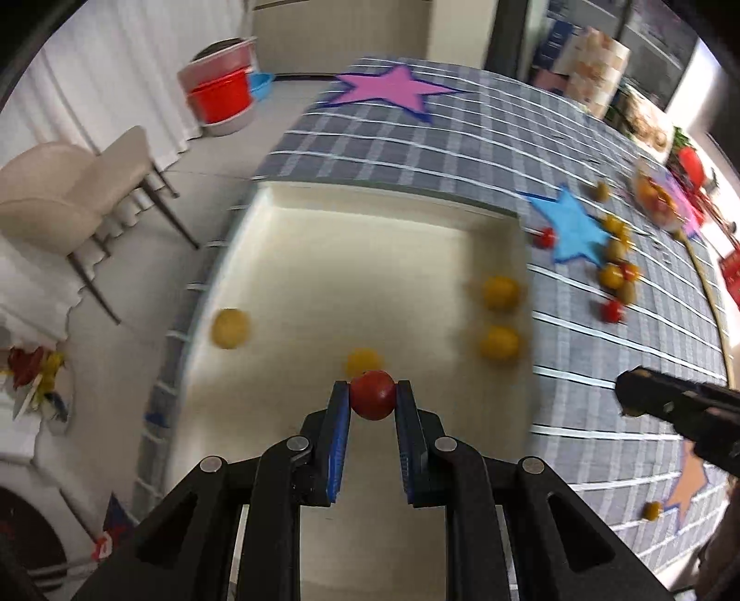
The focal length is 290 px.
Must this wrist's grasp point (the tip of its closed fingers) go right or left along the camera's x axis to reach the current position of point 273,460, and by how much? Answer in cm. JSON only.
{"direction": "left", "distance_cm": 2.9}

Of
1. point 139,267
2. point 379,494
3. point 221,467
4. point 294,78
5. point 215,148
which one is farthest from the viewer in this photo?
point 294,78

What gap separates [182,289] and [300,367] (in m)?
0.904

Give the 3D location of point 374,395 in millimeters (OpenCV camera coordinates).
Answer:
(1, 33, 114)

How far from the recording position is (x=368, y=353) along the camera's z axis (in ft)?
0.559

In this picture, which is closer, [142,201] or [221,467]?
[221,467]

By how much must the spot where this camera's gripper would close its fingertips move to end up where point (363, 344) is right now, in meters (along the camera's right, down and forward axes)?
(-0.006, -0.016, 0.057)

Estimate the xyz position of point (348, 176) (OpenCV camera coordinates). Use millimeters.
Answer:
(-24, -134, 252)

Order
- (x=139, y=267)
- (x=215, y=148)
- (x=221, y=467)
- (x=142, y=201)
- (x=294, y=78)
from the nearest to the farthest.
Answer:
(x=221, y=467) → (x=139, y=267) → (x=142, y=201) → (x=215, y=148) → (x=294, y=78)

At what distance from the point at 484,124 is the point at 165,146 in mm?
1578

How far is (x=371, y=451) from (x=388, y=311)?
94 millimetres

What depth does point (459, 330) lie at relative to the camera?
7.54 inches

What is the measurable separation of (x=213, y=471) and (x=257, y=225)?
19.6 centimetres

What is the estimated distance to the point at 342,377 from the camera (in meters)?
0.179

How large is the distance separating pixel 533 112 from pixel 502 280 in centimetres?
39.2

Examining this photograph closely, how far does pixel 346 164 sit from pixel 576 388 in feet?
0.960

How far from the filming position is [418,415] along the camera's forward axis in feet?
0.317

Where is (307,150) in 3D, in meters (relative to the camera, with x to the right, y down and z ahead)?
(-0.071, -0.179, 0.268)

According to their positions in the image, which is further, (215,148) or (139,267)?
(215,148)

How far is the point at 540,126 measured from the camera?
0.313 meters

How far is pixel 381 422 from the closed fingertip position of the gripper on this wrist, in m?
0.050

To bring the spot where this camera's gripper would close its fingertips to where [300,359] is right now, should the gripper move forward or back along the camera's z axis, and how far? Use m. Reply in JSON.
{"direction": "forward", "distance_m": 0.053}

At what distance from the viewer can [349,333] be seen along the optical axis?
191 millimetres

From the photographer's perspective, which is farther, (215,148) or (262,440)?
(215,148)

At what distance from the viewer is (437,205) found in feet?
0.684

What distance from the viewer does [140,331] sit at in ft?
2.548

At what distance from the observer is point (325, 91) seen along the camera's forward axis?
1.084ft
